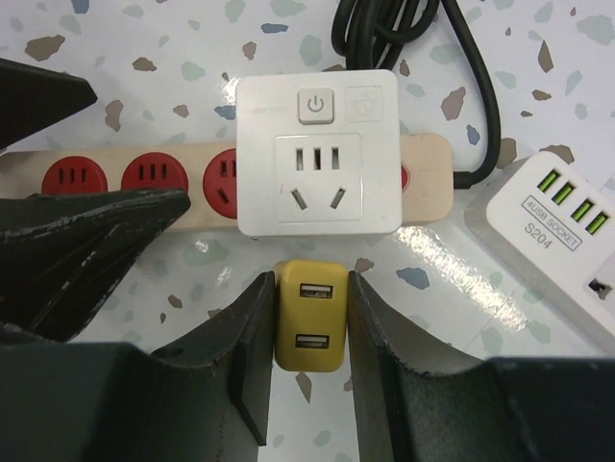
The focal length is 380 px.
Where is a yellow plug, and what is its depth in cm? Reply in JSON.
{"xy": [310, 337], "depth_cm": 13.5}
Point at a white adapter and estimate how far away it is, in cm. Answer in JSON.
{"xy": [319, 159], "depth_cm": 13.4}
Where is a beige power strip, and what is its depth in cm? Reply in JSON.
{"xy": [426, 153], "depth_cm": 19.1}
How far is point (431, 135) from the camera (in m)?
0.191
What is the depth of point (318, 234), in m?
0.134
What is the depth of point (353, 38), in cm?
18.5
